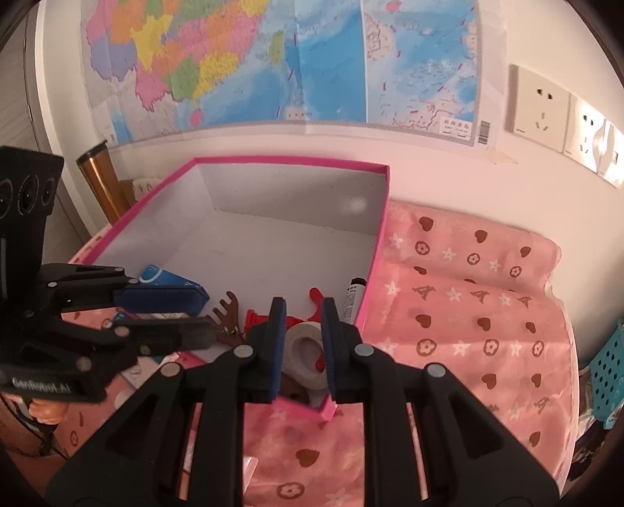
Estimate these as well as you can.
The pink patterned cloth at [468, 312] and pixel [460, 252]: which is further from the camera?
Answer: pixel [460, 252]
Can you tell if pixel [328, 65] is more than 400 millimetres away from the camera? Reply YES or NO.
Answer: NO.
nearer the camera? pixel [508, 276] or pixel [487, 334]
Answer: pixel [487, 334]
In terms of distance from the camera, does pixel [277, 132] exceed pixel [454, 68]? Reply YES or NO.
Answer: YES.
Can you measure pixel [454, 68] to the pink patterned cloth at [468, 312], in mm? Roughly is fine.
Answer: 270
